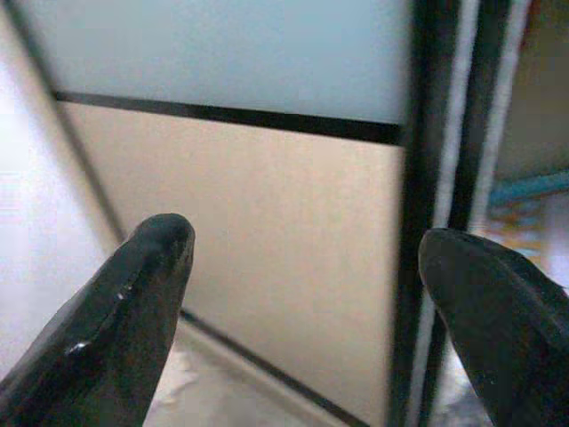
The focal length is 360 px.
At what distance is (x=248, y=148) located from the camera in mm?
452

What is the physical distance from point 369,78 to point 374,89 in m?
0.011

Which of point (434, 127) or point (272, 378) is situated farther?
point (272, 378)

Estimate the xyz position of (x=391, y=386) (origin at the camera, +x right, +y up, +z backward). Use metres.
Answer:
(0.156, -0.261, -0.544)

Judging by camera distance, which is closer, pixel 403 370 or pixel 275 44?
pixel 275 44

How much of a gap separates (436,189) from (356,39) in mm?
154

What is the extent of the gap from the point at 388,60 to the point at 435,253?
0.257m

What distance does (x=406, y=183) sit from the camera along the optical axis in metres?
0.352

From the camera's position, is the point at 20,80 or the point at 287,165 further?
the point at 20,80

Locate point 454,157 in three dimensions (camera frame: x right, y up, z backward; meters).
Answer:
(0.149, 0.050, -0.322)

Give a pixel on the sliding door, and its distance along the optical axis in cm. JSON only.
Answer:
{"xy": [268, 250], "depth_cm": 54.0}

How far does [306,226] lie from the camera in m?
0.465

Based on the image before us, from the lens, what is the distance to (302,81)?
36.7cm

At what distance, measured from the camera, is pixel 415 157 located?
1.096 ft

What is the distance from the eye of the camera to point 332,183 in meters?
0.404

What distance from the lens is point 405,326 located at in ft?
1.492

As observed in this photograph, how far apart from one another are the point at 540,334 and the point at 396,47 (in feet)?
0.941

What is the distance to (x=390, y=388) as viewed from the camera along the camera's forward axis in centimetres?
54.9
